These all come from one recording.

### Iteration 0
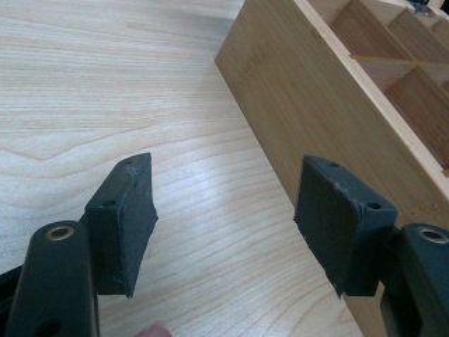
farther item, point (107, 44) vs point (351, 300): point (107, 44)

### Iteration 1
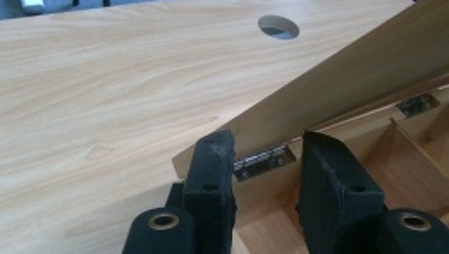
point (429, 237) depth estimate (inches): 2.6
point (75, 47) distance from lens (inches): 14.4
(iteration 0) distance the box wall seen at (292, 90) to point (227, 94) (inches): 2.2
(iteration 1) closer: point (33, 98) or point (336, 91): point (336, 91)

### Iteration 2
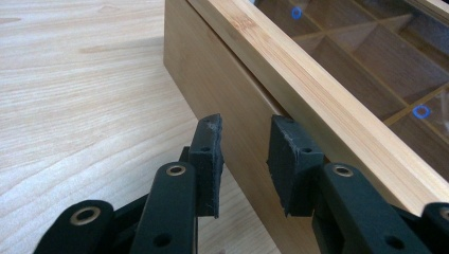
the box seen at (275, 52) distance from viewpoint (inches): 3.6
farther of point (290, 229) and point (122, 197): point (122, 197)
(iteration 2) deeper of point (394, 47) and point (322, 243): point (394, 47)
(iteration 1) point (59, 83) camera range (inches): 13.0
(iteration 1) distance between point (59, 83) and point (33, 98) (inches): 1.0
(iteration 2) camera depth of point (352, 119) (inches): 3.6
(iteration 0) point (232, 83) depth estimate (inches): 8.7
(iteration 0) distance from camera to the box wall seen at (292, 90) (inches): 7.1
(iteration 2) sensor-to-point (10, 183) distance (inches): 5.1
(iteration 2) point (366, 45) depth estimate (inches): 7.8
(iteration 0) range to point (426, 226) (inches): 2.9
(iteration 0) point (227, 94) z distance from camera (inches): 8.7
